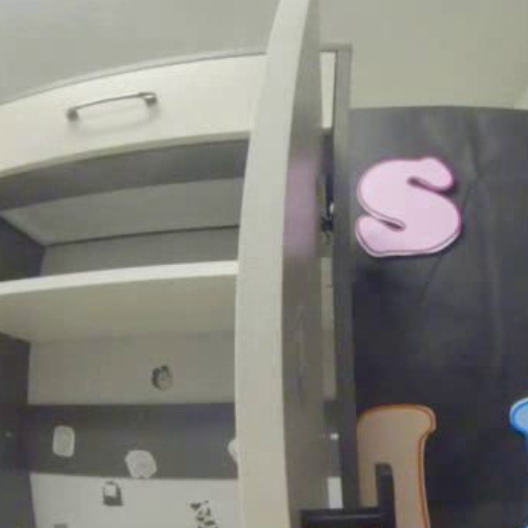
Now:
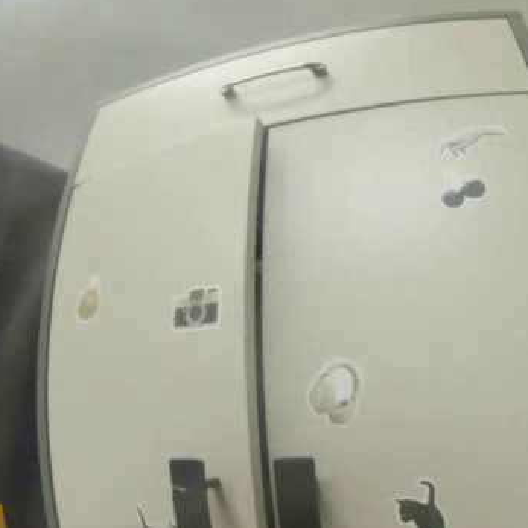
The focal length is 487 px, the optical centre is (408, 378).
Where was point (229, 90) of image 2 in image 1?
[72, 112]
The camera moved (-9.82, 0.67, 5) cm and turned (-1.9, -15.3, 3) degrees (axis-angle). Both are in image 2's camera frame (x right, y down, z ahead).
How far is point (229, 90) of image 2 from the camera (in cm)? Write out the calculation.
Match in image 1: (72, 112)
Lens distortion: too large to triangulate
Depth ≈ 42.8 cm
